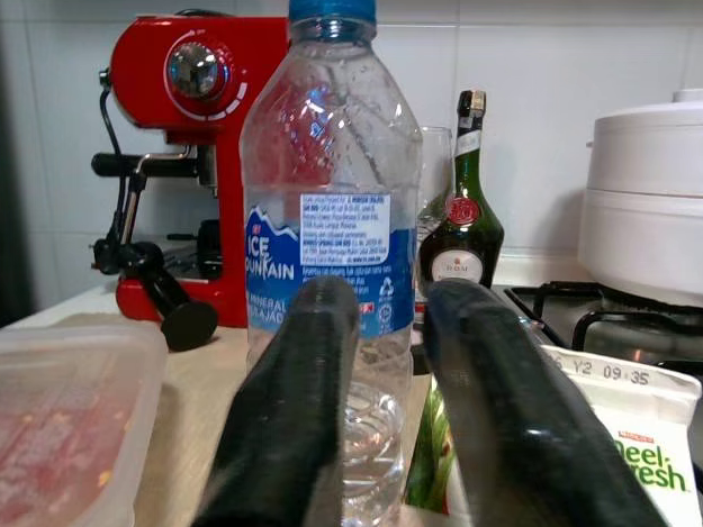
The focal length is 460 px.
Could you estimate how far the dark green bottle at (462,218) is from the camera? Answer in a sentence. The camera sees the dark green bottle at (462,218) at a depth of 49.5 centimeters.
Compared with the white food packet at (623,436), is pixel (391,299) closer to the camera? no
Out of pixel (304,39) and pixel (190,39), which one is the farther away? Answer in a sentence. Looking at pixel (304,39) and pixel (190,39), the one further back is pixel (190,39).
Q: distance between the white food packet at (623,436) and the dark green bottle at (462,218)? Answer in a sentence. The vector from the white food packet at (623,436) to the dark green bottle at (462,218) has a length of 39.4 centimeters.
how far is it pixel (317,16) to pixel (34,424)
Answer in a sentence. Pixel (317,16) and pixel (34,424) are 19.2 centimeters apart.
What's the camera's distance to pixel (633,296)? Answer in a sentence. In camera coordinates, pixel (633,296) has a depth of 41.1 centimeters.
